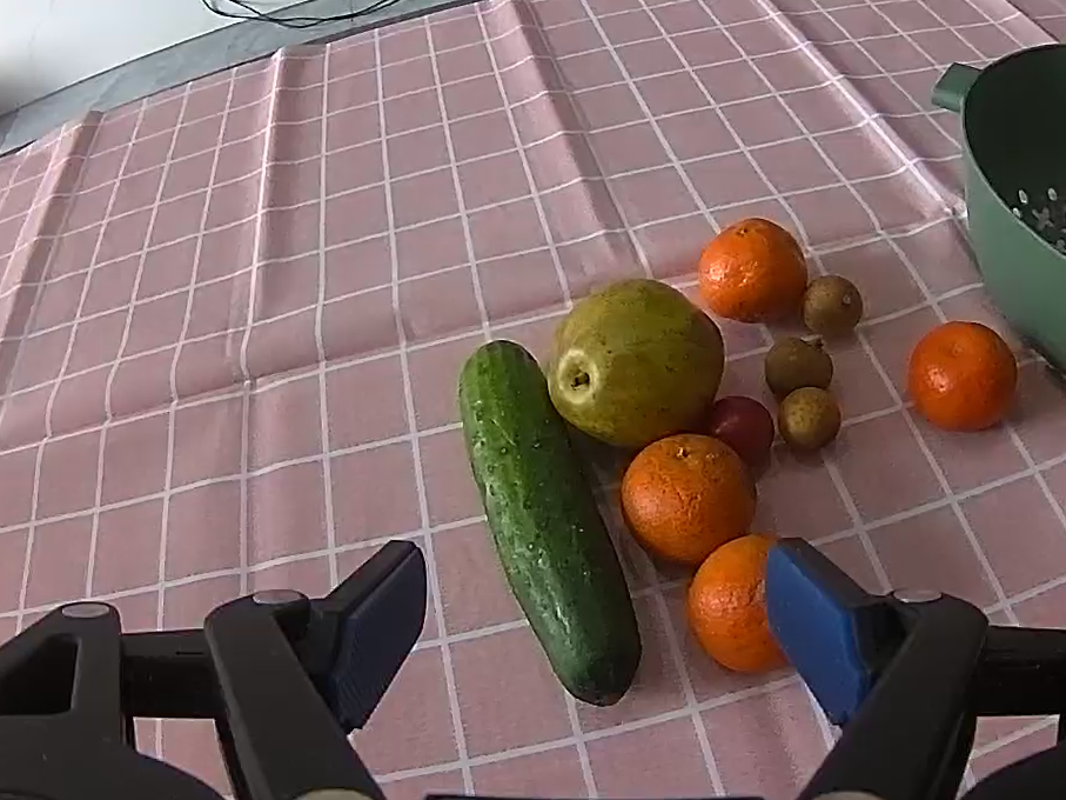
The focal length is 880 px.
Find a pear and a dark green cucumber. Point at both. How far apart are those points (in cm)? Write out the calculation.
Pear: pixel (637, 357), depth: about 29.9 cm
Dark green cucumber: pixel (560, 559), depth: about 27.5 cm
Gap in the image plane: about 6.9 cm
Depth gap = 29.9 - 27.5 = 2.4 cm
Distance = sqrt(gap in the image plane^2 + depth gap^2) = sqrt(6.9^2 + 2.4^2) = 7.3 cm
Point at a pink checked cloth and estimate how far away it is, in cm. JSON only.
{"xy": [148, 362], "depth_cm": 39.9}
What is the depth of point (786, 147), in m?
0.46
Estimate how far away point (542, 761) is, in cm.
26.2
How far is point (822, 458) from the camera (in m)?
0.33
